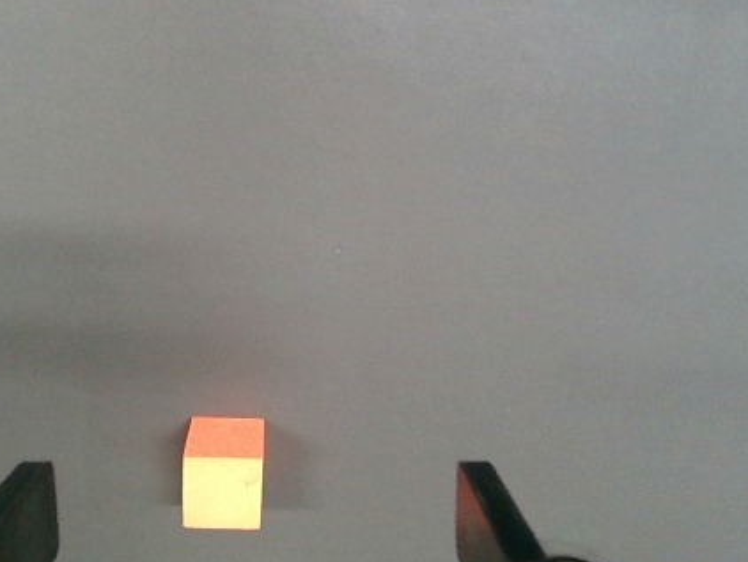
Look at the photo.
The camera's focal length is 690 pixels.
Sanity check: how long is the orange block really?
8.5 cm
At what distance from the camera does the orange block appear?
51.8 cm
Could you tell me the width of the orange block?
5.9 cm
